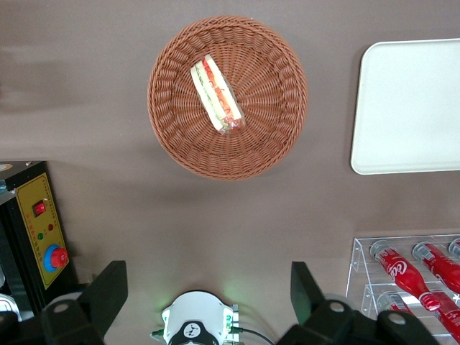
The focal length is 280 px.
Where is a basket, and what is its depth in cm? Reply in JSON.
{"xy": [169, 129], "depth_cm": 54.7}
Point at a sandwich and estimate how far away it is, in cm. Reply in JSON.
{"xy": [217, 95], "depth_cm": 46.6}
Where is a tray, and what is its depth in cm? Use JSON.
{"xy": [410, 108], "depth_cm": 57.2}
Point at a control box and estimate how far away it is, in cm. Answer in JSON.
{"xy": [40, 230], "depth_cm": 57.2}
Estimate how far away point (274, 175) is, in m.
0.619
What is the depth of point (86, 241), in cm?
66.9
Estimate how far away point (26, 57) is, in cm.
52.7
